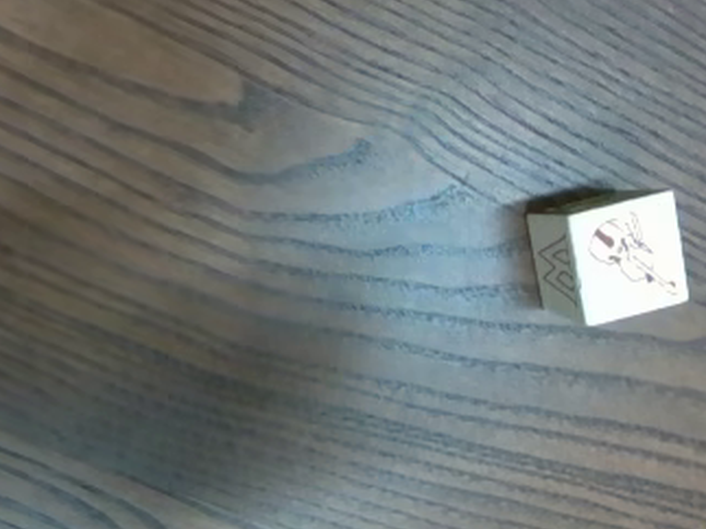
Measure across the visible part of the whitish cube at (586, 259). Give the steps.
Physical size ≈ 4.2 cm
Endpoints: (529, 268), (681, 245)
Size in the image = sqrt((681 - 529)^2 + (268 - 245)^2) = 154 px
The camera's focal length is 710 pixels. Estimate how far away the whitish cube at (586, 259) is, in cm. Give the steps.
Depth = focal length * physical size / size in the image = 710 * 4.2 / 154 = 19.4 cm
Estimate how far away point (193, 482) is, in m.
0.218
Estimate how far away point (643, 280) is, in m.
0.190
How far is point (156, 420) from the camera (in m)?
0.214
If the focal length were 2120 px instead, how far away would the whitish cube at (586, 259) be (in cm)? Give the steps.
Depth = focal length * physical size / size in the image = 2120 * 4.2 / 154 = 57.8 cm
